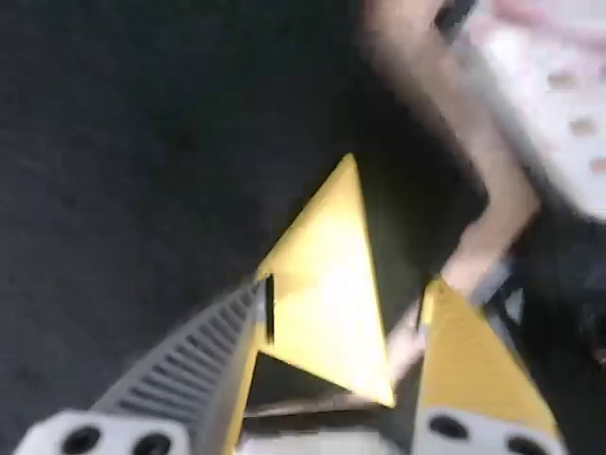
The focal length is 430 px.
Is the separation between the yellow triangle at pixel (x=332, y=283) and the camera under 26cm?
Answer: Yes.
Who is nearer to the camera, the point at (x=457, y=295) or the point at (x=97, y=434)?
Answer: The point at (x=97, y=434).
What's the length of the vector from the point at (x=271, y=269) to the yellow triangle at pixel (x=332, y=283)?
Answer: 1.9cm.
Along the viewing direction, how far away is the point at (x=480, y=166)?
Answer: 11.0cm.
